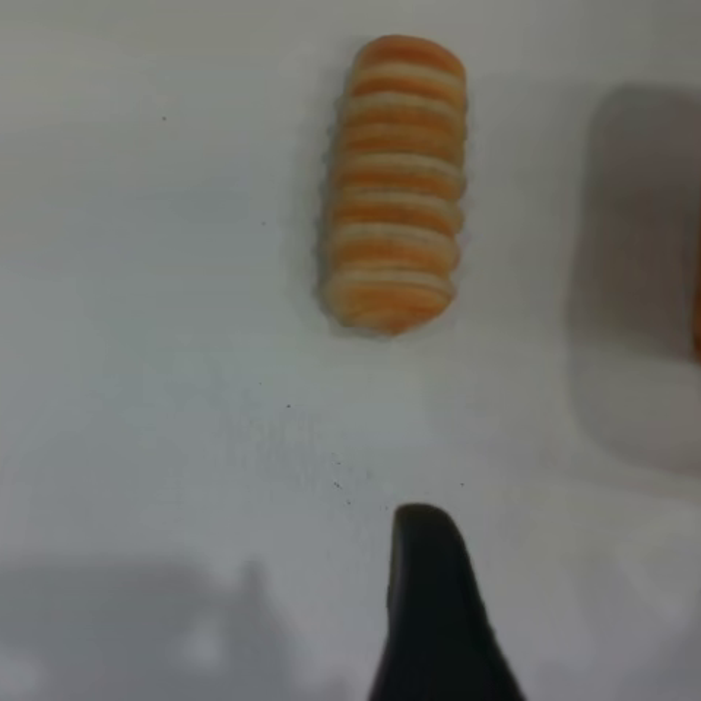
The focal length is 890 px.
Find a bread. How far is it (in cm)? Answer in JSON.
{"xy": [393, 184], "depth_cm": 40.6}
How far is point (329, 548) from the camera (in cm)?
39.4
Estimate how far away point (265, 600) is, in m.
0.38
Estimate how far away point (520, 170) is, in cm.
45.8
